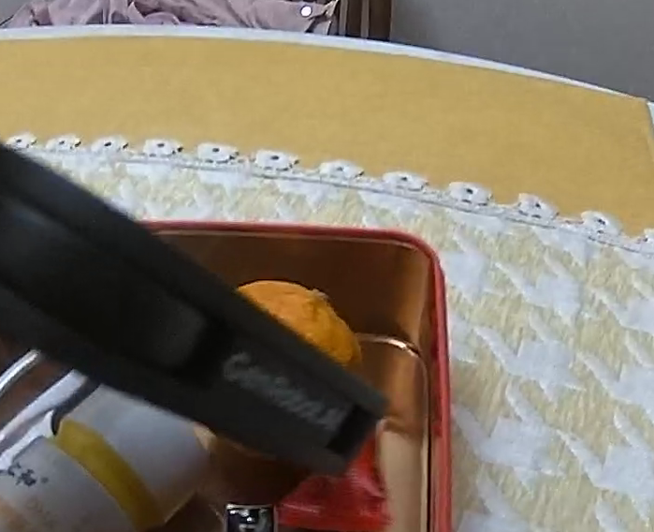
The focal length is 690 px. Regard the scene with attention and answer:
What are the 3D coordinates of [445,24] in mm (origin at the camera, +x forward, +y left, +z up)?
(1152, -209, 422)

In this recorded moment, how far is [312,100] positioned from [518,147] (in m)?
0.13

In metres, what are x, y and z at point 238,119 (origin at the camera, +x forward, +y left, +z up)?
(0.423, 0.053, 0.091)

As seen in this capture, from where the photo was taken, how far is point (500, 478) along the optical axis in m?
0.23

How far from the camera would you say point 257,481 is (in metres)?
0.20

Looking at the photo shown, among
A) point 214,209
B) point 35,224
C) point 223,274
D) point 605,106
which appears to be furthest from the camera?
point 605,106

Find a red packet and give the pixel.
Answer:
(340, 494)

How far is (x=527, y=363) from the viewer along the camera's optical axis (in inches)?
10.78

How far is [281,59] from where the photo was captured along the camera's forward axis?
19.29 inches

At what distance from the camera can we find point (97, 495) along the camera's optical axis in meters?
0.17

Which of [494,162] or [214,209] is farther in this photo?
[494,162]

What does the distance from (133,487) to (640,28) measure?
114.9 centimetres

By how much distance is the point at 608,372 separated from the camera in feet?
0.89

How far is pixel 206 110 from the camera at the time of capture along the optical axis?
0.43m

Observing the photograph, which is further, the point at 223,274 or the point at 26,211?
the point at 223,274

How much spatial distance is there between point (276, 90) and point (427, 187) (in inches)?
5.64

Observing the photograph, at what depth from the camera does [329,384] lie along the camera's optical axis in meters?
0.11

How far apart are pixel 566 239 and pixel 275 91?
214 mm

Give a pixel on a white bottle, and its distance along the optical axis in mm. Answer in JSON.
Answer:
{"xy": [45, 503], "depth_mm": 165}
